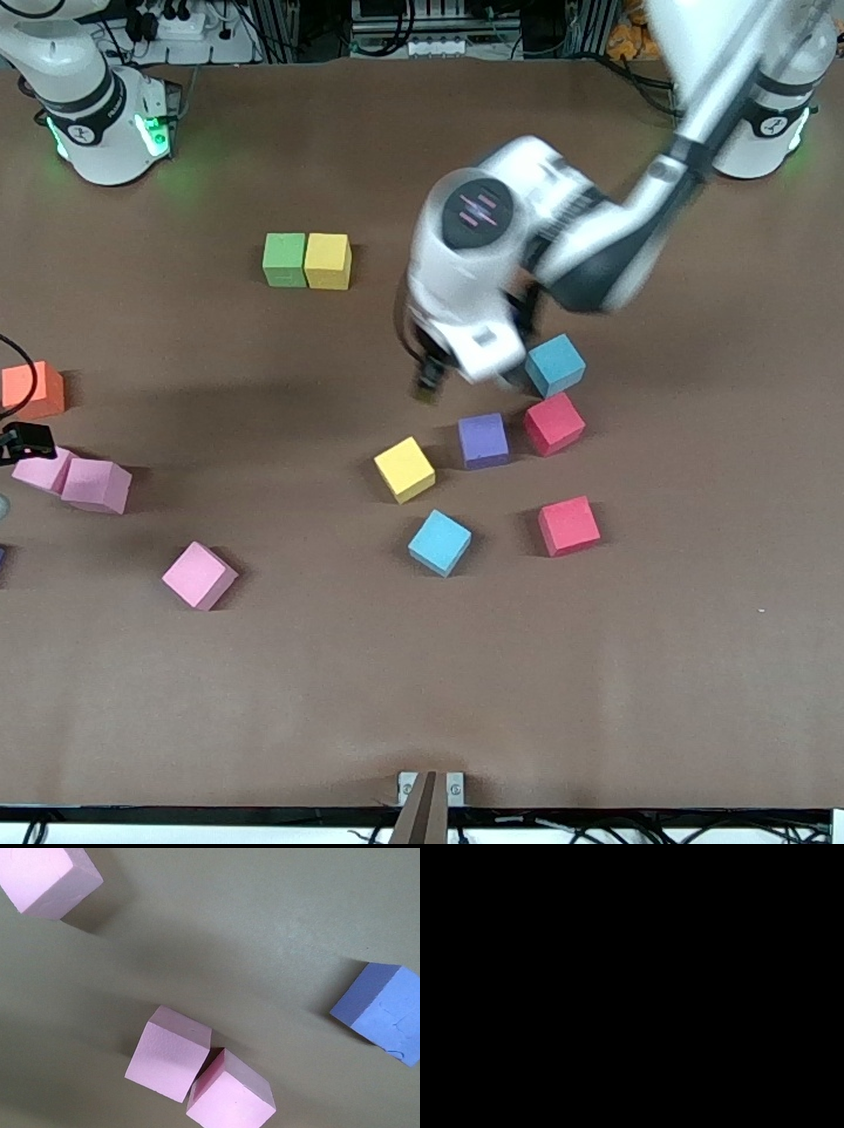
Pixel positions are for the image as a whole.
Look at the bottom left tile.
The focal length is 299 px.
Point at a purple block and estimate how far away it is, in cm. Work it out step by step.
Location: (388, 1012)
Edge pixels: (371, 1042), (418, 976)
Apparent size = sqrt((418 - 371)^2 + (1042 - 976)^2) = 81 px
Actual size ≈ 5.9 cm
Depth = focal length * actual size / apparent size = 299 * 5.9 / 81 = 21.8 cm
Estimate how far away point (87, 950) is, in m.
0.310
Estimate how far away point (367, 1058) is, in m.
0.303
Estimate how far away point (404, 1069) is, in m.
0.301
